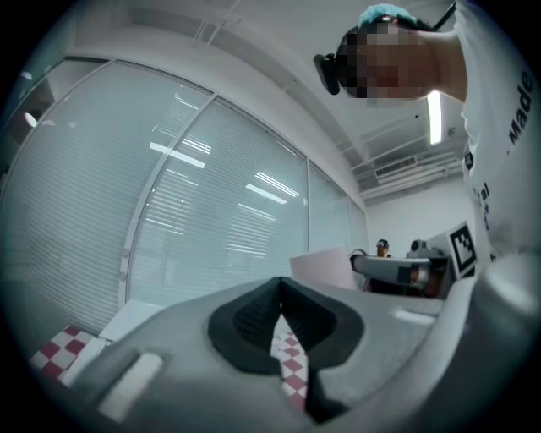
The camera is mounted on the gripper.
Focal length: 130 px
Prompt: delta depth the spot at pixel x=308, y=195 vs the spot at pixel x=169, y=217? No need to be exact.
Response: about 0.7 m

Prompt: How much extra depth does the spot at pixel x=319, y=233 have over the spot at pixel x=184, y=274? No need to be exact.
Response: about 0.7 m

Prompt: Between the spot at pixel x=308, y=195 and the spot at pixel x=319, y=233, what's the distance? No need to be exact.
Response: about 0.4 m

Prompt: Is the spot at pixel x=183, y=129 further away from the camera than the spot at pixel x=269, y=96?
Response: no

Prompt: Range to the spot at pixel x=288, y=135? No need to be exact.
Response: about 1.3 m

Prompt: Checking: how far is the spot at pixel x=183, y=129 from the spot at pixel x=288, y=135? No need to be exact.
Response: about 1.0 m

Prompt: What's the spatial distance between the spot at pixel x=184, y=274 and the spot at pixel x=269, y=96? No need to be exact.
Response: about 1.9 m

